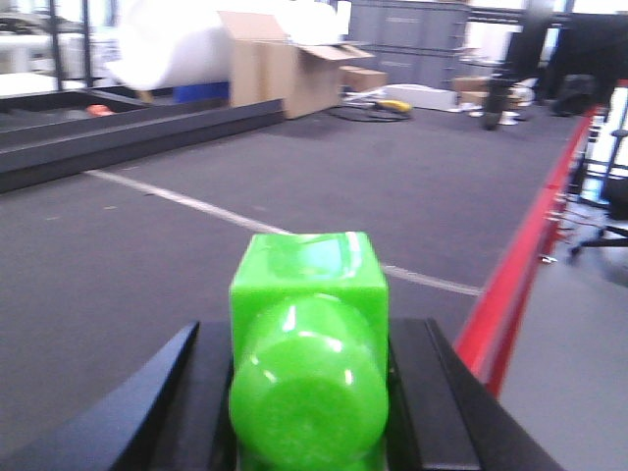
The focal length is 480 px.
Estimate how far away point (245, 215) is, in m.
0.94
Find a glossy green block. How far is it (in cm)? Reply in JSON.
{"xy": [308, 401], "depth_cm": 8.4}
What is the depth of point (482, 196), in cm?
110.9
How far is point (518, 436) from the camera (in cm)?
7.9
